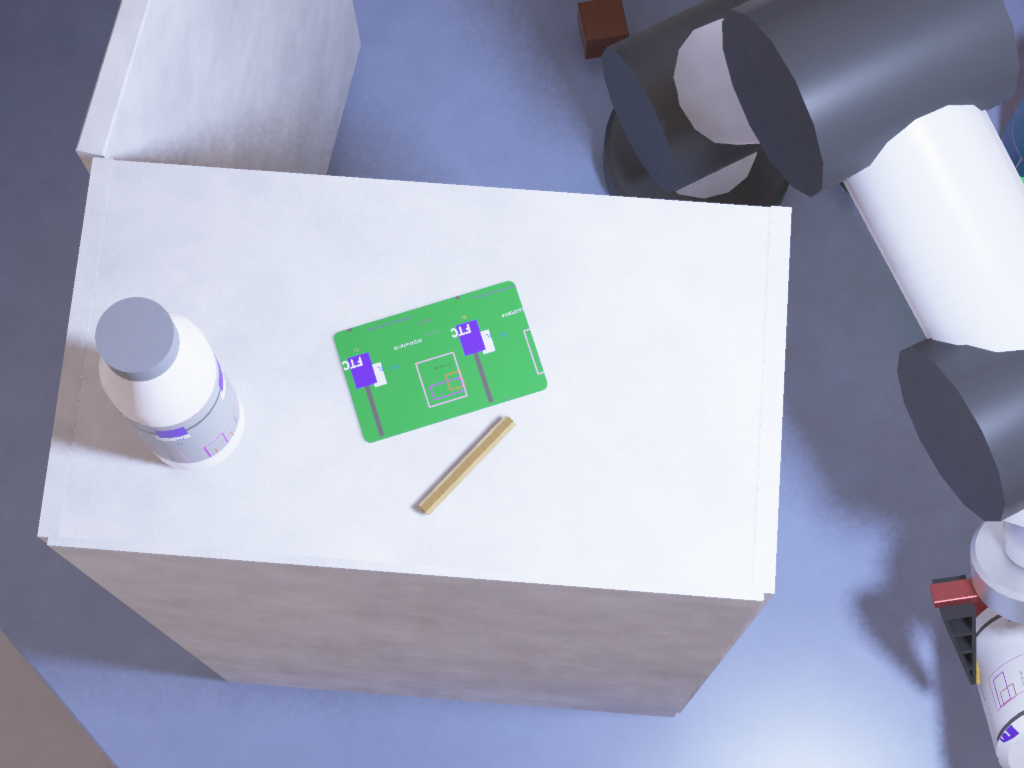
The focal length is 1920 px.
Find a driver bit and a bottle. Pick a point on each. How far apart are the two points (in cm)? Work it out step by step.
Driver bit: at (467, 465), depth ≈ 84.7 cm
Bottle: at (168, 384), depth ≈ 74.7 cm
Offset in the image plane ≈ 11.9 cm
Depth offset = 84.7 - 74.7 = 10.0 cm
Straight-line distance = sqrt(offset in the image plane^2 + depth offset^2) = sqrt(11.9^2 + 10.0^2) = 15.5 cm
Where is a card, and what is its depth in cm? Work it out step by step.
Position in the image: (440, 361)
Opposite edges: (349, 388), (531, 333)
Apparent span = sqrt((531 - 349)^2 + (388 - 333)^2) = 190 px
Real span ≈ 8.6 cm
Depth = focal length * real span / apparent span = 1920 * 8.6 / 190 = 86.9 cm
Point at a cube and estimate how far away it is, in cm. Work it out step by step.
Position in the image: (601, 25)
Opposite edges: (579, 31), (626, 22)
Apparent span = sqrt((626 - 579)^2 + (31 - 22)^2) = 48 px
Real span ≈ 3.6 cm
Depth = focal length * real span / apparent span = 1920 * 3.6 / 48 = 144.0 cm
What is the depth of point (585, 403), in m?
0.86
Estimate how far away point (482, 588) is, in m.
0.86
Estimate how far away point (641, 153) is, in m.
1.35
